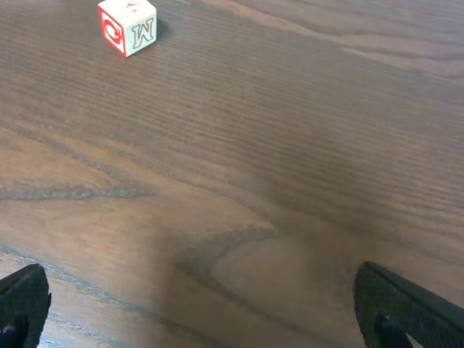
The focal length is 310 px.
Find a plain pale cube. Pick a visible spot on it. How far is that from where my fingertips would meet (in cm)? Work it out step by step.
Where the fingertips would meet: pixel (195, 287), depth ≈ 9.5 cm
Plain pale cube: pixel (127, 15), depth ≈ 21.8 cm
Ahead = object depth - fingertip depth = 21.8 - 9.5 = 12.3 cm
Right of the fingertips ≈ -4.8 cm
Down from the fingertips ≈ -14.4 cm
Total distance = √(ahead² + right² + down²) = √(12.3² + (-4.8)² + (-14.4)²) = 19.5 cm
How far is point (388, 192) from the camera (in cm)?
21.4
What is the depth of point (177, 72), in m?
0.239
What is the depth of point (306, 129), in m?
0.229
